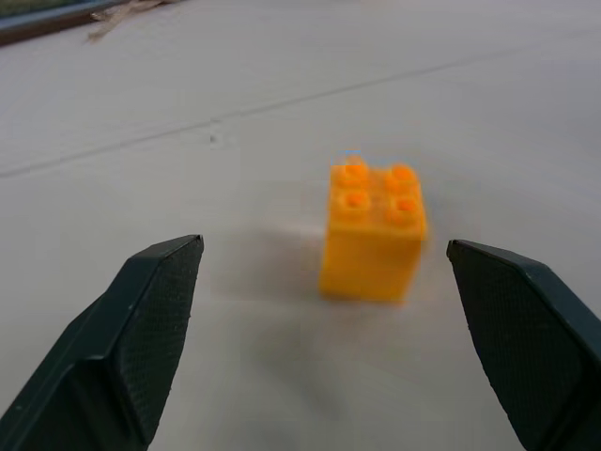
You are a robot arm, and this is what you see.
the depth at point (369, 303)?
0.137 m, roughly.
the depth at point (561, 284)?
Somewhere near 0.070 m.
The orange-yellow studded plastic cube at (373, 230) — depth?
0.117 m from the camera.
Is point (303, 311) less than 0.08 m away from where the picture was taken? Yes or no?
no
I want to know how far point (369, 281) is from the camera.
Looks like 0.131 m.
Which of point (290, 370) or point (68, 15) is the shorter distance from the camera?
Point (290, 370) is closer to the camera.
